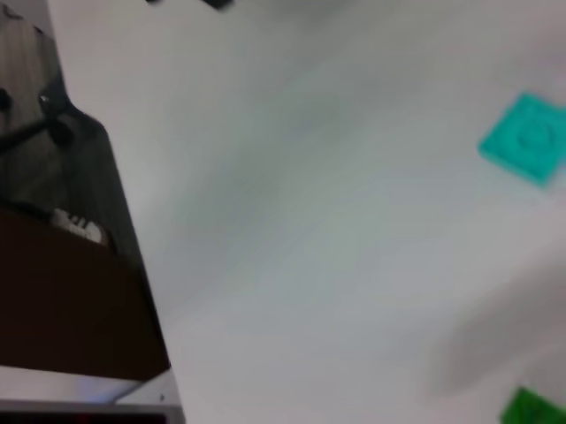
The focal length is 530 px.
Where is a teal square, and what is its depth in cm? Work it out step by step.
Position in the image: (525, 143)
Edges: (511, 171), (545, 101)
Size in the image = √((545 − 511)² + (171 − 101)²) = 78 px
Physical size ≈ 3.4 cm
Depth = focal length × physical size / size in the image = 530 × 3.4 / 78 = 23.1 cm
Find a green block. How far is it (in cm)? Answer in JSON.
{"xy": [527, 408], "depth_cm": 20.1}
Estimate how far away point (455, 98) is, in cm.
26.0
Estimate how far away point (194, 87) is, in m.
0.341
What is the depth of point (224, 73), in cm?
33.4
